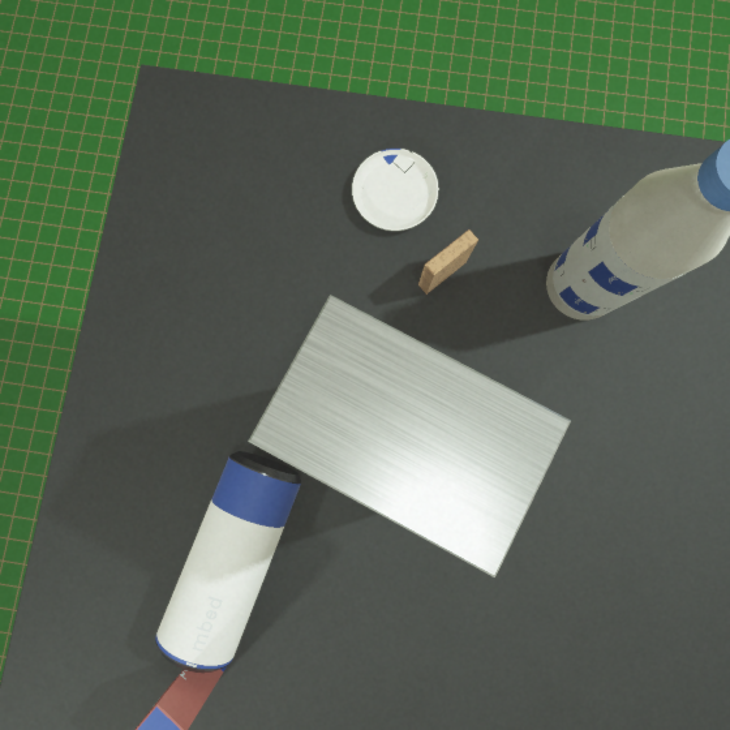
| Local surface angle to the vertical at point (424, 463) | 90° |
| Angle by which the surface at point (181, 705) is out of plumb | 0° |
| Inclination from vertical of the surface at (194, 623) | 88° |
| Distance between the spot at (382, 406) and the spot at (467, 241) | 0.213 m |
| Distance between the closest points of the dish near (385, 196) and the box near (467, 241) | 0.036 m |
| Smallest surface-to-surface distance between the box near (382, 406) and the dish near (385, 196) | 0.111 m |
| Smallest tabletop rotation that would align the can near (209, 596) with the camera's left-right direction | 69° |
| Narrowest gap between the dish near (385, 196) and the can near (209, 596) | 0.195 m |
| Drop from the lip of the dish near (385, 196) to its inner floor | 0.008 m |
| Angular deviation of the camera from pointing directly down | 8° |
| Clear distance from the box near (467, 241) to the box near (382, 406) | 0.078 m |
